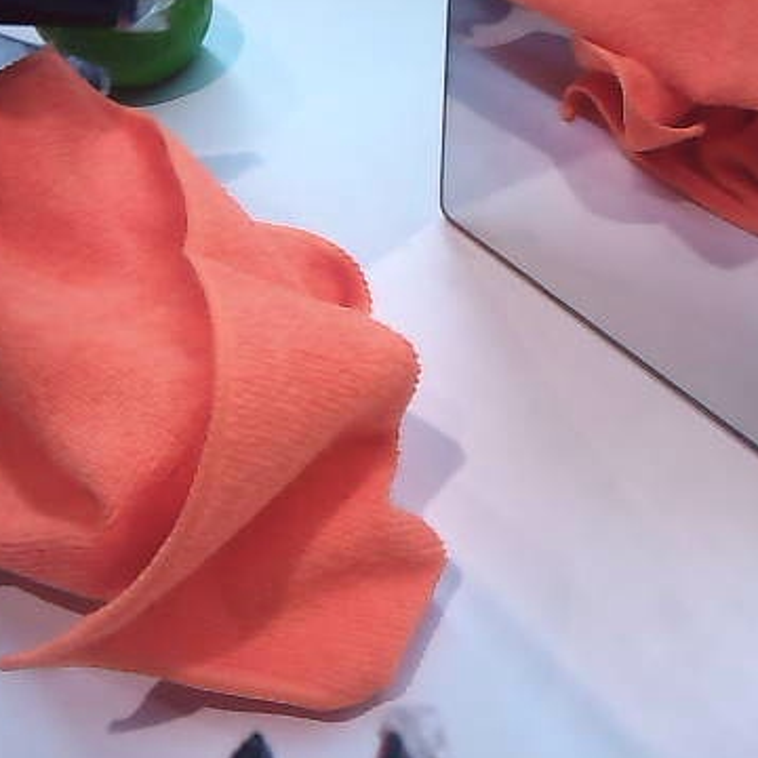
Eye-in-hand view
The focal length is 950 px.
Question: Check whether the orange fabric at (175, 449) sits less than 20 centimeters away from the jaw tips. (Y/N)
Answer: Y.

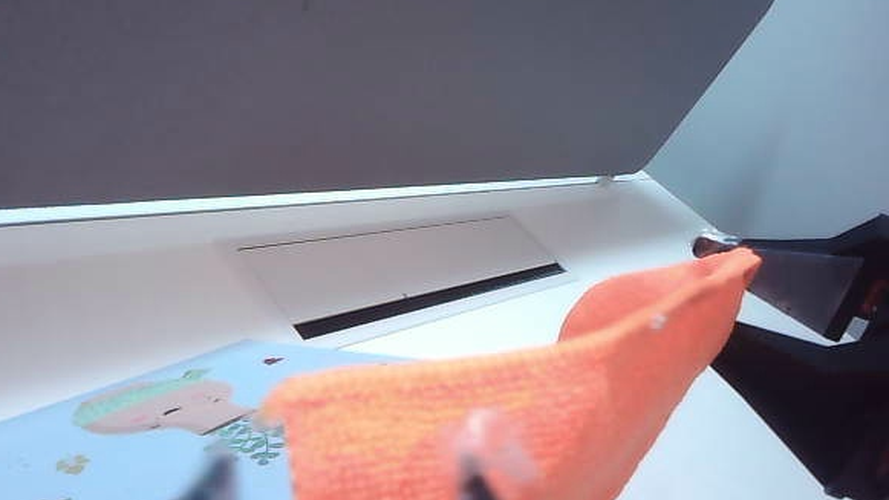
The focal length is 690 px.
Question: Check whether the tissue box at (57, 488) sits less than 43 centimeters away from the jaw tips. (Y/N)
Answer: Y.

